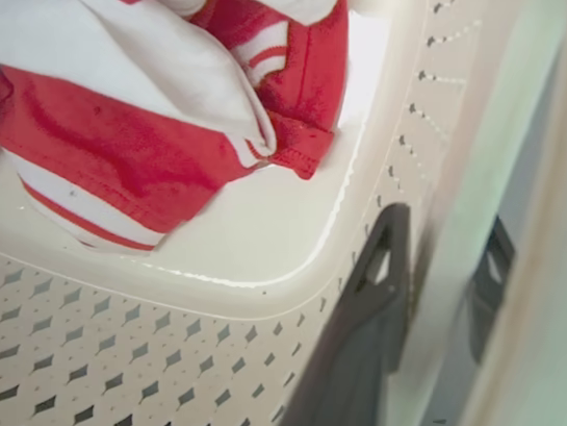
**how far away is the spot at pixel column 107, row 210 from the camera in this shot**
About 9.1 inches

**Tell me if the spot at pixel column 165, row 315 is beyond 23 inches from the camera.**
No

**am i right that the spot at pixel column 29, row 55 is further from camera than the spot at pixel column 356, row 172**
No

**I'm trying to tell which is farther from the camera, the spot at pixel column 195, row 272 or the spot at pixel column 240, row 134.**
The spot at pixel column 195, row 272

